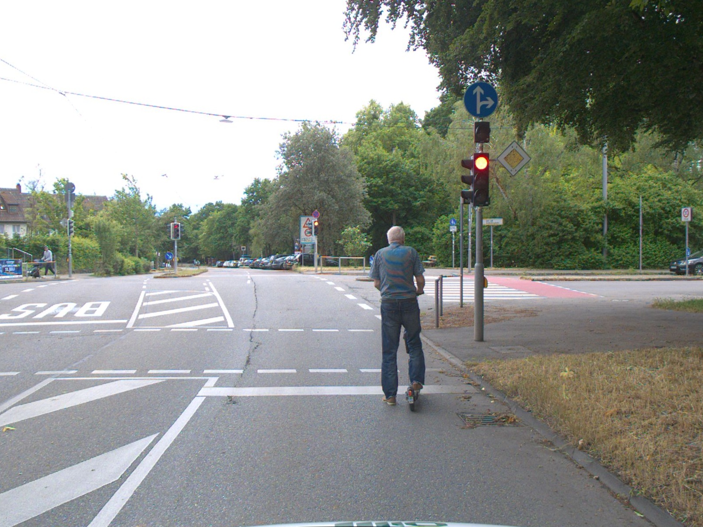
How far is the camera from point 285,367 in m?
9.77

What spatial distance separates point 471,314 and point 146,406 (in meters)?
11.5

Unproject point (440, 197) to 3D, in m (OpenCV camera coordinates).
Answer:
(8.05, -5.69, 64.06)

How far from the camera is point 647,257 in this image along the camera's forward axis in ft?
141

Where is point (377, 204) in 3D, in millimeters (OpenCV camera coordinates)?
(2180, -4784, 60529)

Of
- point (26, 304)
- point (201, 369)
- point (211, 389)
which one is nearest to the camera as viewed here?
point (211, 389)

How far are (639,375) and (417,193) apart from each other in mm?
55009

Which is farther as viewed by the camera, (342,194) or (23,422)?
(342,194)

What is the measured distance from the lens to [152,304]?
19.9 metres

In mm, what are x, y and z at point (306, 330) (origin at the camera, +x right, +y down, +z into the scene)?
(-900, 1268, 14227)

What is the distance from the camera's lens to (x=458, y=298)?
23090 millimetres

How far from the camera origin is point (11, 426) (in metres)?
6.33

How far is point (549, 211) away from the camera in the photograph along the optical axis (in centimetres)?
4230

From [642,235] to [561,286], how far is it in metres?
18.5

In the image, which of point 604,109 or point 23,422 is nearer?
point 23,422

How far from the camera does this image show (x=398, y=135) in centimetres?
7132

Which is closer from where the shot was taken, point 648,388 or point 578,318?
point 648,388

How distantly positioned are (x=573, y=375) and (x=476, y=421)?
50.8 inches

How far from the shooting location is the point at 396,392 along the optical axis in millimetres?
7445

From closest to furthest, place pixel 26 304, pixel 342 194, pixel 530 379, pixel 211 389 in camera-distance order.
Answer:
pixel 530 379, pixel 211 389, pixel 26 304, pixel 342 194

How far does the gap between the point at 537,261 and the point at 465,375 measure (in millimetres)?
35199

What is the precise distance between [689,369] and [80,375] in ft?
23.2

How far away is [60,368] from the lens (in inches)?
373
